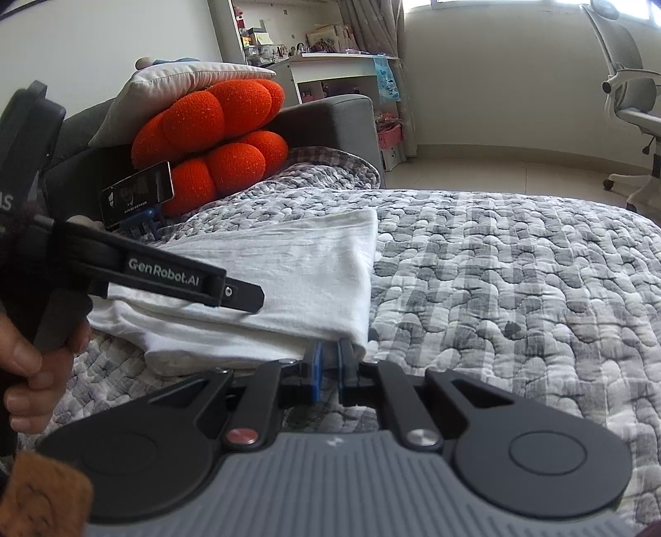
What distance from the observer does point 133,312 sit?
22.4cm

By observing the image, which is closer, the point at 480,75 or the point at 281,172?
the point at 281,172

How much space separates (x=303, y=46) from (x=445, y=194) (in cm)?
164.5

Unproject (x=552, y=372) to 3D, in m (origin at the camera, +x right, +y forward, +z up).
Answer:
(0.106, 0.115, -0.047)

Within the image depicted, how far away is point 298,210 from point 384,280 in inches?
7.29

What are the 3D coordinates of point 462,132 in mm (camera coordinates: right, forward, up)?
(844, 1711, 921)

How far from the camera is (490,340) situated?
0.474 ft

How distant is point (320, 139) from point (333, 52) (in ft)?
4.524

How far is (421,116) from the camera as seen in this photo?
1792 mm

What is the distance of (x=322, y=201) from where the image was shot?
0.378 metres

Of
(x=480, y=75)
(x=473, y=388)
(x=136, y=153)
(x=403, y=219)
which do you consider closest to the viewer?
(x=473, y=388)

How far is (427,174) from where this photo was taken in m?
1.645

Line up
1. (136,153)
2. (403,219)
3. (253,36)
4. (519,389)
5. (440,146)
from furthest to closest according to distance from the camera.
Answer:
(440,146) > (253,36) > (136,153) > (403,219) > (519,389)

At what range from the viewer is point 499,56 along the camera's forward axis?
127.9cm

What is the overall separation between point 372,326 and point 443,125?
1995 mm

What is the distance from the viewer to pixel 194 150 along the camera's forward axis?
531 mm

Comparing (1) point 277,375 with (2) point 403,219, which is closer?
(1) point 277,375

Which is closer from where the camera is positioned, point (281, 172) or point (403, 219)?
point (403, 219)

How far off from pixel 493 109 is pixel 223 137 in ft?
5.652

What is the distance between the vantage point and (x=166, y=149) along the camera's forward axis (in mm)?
494

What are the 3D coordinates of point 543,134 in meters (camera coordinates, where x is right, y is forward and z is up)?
(1.289, 1.402, 0.861)

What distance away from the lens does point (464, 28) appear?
1.282 metres
